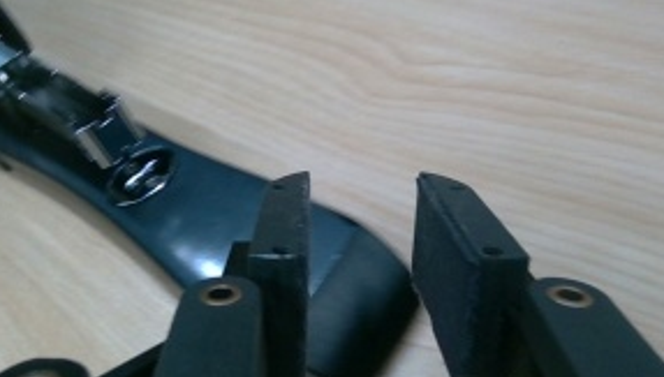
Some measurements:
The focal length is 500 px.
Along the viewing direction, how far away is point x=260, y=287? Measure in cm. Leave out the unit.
7.4

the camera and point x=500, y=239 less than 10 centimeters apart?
yes

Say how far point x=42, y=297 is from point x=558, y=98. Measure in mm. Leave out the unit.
206

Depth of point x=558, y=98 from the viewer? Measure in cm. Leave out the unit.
19.4

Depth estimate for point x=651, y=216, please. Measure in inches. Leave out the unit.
6.2

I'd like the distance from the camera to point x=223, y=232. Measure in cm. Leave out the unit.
16.4

